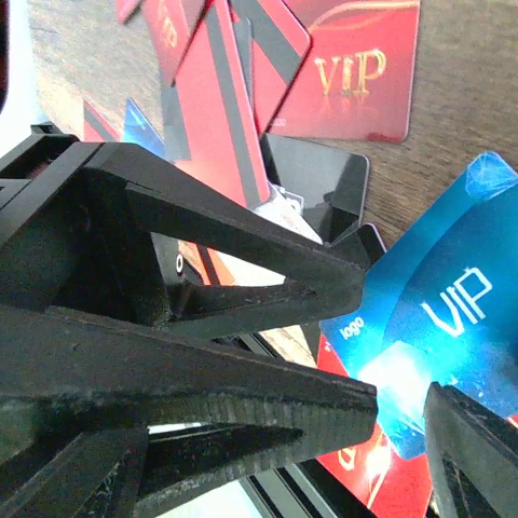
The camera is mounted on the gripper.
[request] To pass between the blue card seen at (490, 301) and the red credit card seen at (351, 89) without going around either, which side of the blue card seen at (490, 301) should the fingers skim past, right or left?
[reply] left
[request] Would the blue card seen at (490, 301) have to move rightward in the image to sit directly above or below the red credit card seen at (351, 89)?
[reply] no
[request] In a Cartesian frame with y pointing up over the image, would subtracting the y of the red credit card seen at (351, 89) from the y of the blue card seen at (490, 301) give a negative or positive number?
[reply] negative
